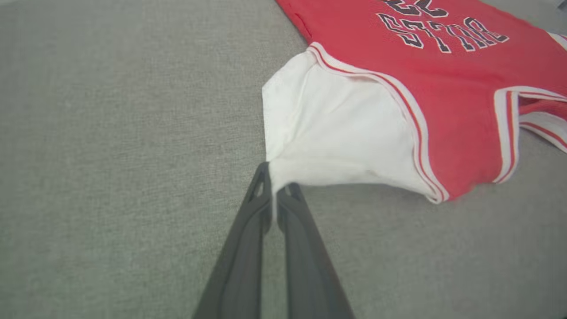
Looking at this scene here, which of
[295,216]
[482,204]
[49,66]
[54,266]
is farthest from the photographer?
[49,66]

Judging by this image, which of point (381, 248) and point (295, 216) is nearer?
point (295, 216)

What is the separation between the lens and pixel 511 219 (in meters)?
0.163

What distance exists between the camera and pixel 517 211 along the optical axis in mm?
166

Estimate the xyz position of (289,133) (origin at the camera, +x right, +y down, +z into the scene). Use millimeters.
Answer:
(6, -14, 162)

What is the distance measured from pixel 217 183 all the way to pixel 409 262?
0.140m

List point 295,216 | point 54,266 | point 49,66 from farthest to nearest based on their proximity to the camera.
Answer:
1. point 49,66
2. point 54,266
3. point 295,216

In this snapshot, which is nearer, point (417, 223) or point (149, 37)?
point (417, 223)

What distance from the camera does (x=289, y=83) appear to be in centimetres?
18.7

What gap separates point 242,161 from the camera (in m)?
0.156

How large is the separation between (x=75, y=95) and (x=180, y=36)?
108mm

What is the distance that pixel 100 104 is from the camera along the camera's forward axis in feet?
0.559

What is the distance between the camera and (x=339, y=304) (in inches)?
1.96

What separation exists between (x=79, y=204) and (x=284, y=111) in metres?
0.153

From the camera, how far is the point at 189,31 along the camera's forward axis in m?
0.223

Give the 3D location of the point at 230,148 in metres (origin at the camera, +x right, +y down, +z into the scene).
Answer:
(-0.038, -0.003, 0.160)

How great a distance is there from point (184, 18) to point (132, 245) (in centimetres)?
23.4

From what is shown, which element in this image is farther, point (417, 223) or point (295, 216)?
point (417, 223)

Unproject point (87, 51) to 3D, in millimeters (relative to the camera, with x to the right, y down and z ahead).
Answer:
(-189, -99, 202)

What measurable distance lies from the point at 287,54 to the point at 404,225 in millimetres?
180

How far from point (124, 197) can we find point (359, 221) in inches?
6.24

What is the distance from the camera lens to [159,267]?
12.5 cm

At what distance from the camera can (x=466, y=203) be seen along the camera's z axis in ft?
0.536
